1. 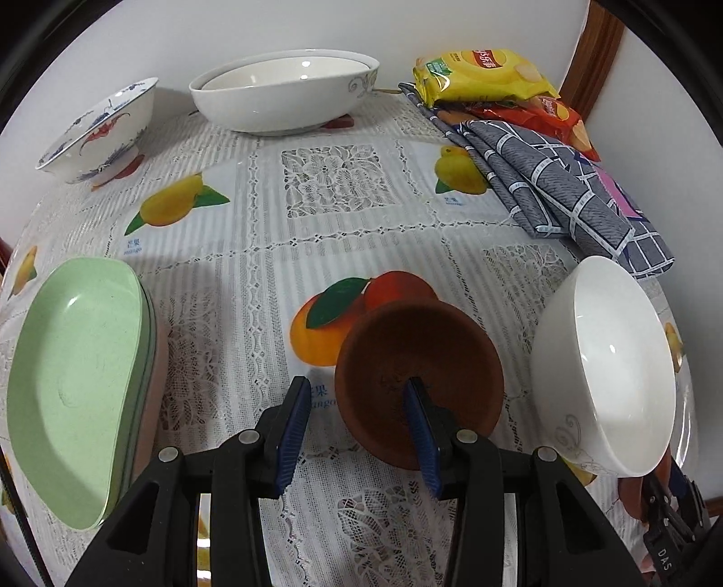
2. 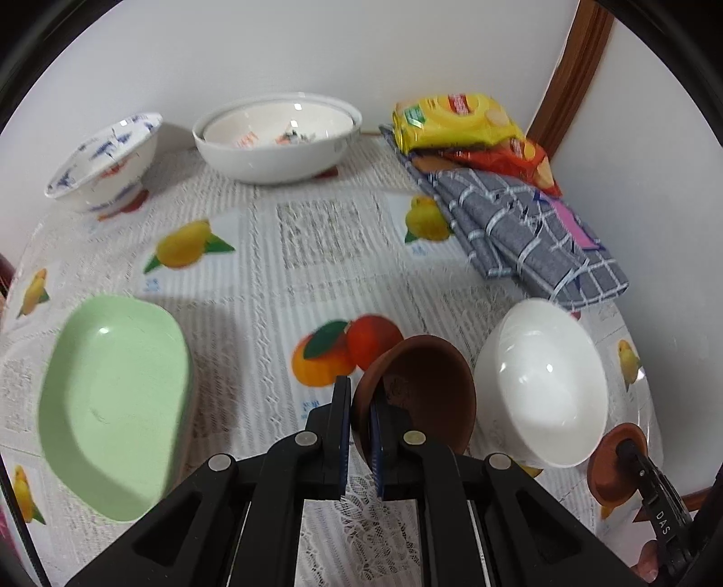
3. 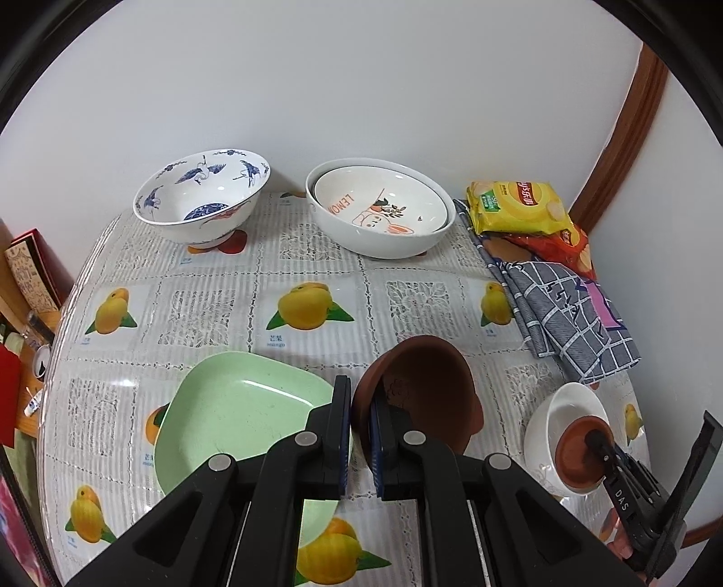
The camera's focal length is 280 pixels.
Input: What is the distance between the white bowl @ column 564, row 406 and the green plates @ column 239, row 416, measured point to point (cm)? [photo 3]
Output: 32.6
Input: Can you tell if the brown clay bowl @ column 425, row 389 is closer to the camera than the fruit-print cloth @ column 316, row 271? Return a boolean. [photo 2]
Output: true
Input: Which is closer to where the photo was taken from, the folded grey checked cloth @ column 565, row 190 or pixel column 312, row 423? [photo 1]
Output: pixel column 312, row 423
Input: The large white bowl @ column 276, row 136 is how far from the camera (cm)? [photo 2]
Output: 31.2
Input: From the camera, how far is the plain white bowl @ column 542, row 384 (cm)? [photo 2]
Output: 20.1
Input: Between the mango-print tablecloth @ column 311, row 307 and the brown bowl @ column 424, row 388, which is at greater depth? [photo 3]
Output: mango-print tablecloth
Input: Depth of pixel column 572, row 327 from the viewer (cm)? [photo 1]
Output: 8.7
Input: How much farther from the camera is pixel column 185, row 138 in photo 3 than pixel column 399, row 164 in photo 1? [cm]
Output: 8.7
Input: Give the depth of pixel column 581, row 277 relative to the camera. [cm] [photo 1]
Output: 10.3
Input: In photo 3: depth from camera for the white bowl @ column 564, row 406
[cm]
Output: 23.1
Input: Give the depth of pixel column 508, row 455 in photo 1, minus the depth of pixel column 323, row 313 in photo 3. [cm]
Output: -21.2
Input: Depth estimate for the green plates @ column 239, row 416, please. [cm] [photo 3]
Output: 20.3
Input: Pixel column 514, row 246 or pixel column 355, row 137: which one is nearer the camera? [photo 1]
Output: pixel column 514, row 246
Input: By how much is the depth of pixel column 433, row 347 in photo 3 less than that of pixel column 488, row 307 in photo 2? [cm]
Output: 11.2
